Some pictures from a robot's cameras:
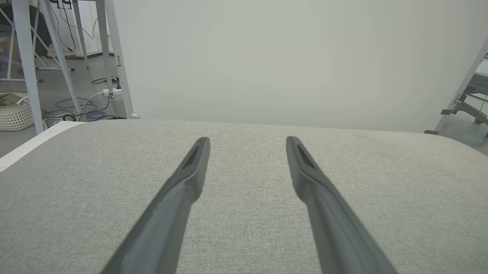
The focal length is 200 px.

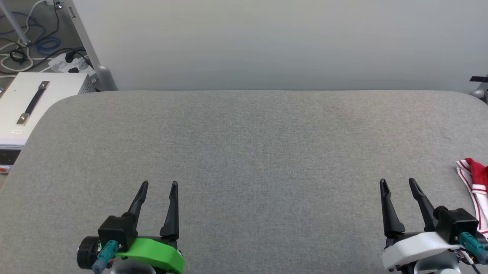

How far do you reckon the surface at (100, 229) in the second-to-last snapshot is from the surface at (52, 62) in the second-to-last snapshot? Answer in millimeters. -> 2859 millimeters
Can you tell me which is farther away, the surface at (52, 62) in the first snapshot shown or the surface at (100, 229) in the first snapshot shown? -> the surface at (52, 62) in the first snapshot shown
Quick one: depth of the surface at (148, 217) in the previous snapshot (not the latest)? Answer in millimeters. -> 61 millimeters
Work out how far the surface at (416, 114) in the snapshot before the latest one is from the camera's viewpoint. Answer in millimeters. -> 715 millimeters
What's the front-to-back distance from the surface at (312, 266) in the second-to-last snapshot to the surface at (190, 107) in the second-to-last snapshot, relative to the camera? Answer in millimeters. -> 509 millimeters
